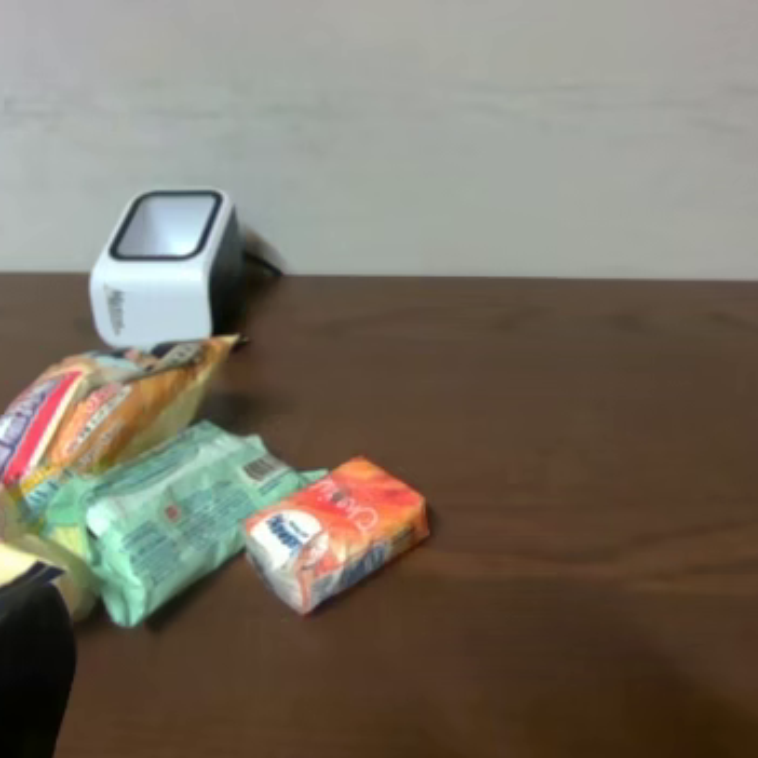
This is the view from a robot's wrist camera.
Query: Is the claim 'the teal pack is not on the right side of the photo' correct?
Result: yes
Query: If the photo were rotated 360 degrees, which side would the teal pack end up on, left or right?
Result: left
